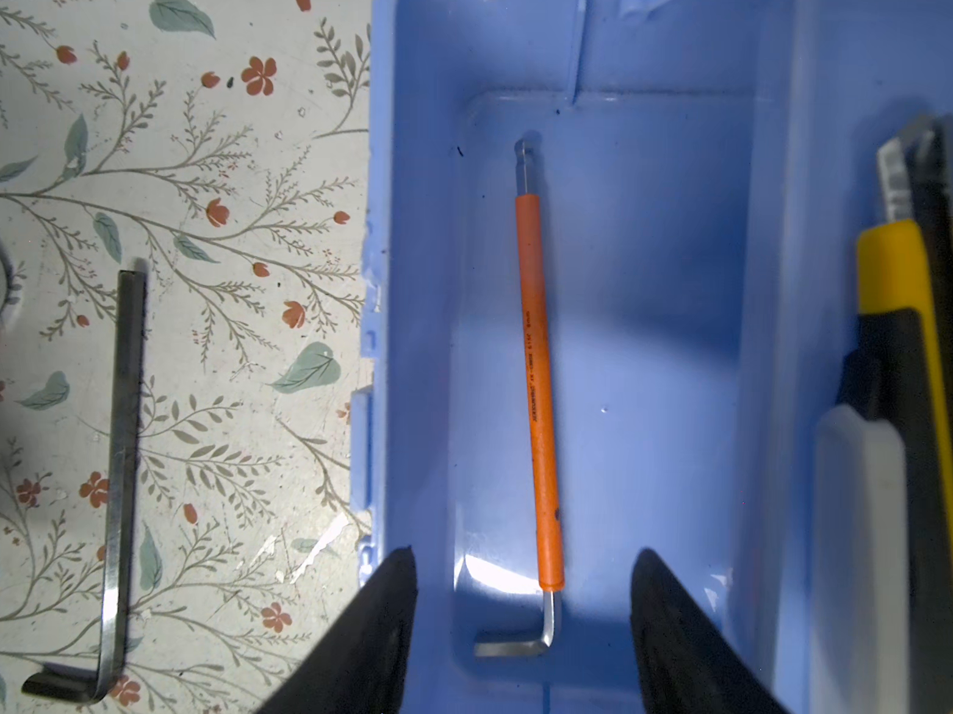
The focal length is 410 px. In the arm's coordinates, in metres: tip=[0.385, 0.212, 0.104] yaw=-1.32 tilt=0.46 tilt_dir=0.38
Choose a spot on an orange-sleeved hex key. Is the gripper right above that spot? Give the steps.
Orange-sleeved hex key: at (540, 394)
Going straight down, the gripper lands at: (532, 461)
Error right in the image ≈ 0.004 m
Error up in the image ≈ 0.027 m
Image right, in the arm's axes = (cos(yaw), sin(yaw)) = (cos(-1.32), sin(-1.32)) = (0.248, -0.969)
Image up, in the arm's axes = (-sin(yaw), cos(yaw)) = (0.969, 0.248)
Move = error right × image right + error up × image up = 0.004 × (0.248, -0.969) + 0.027 × (0.969, 0.248) = (0.027, 0.003) m
Goal = tip + move = (0.385, 0.212) + (0.027, 0.003) = (0.412, 0.215) m
Length of the move = √(0.027² + 0.003²) = 0.027 m
Lined up (within 0.02 m)? 0.027 ≥ 0.02, so no
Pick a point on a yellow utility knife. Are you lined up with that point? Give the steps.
Yellow utility knife: at (939, 426)
Going straight down, the gripper lands at: (532, 461)
Error right in the image ≈ 0.092 m
Error up in the image ≈ 0.032 m
Image right, in the arm's axes = (cos(yaw), sin(yaw)) = (cos(-1.32), sin(-1.32)) = (0.248, -0.969)
Image up, in the arm's axes = (-sin(yaw), cos(yaw)) = (0.969, 0.248)
Move = error right × image right + error up × image up = 0.092 × (0.248, -0.969) + 0.032 × (0.969, 0.248) = (0.054, -0.081) m
Goal = tip + move = (0.385, 0.212) + (0.054, -0.081) = (0.439, 0.131) m
Length of the move = √(0.054² + (-0.081)²) = 0.097 m
Lined up (within 0.02 m)? 0.097 ≥ 0.02, so no
